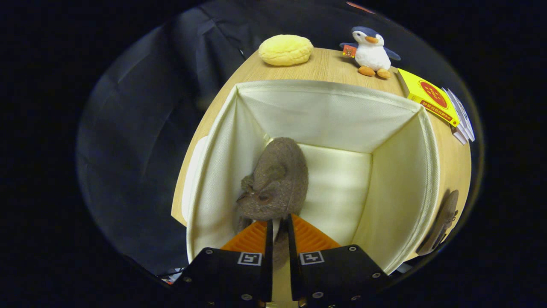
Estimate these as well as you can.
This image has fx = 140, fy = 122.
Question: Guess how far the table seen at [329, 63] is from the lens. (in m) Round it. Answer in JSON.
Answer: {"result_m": 0.32}

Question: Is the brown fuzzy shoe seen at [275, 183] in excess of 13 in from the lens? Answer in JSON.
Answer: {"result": false}

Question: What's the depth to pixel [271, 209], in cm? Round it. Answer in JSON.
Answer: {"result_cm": 14}

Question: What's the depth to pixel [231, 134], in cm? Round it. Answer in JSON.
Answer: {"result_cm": 13}

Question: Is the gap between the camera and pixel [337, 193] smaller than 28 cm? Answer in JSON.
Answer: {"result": true}

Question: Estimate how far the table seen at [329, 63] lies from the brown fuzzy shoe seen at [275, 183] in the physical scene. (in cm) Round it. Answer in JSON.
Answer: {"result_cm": 45}

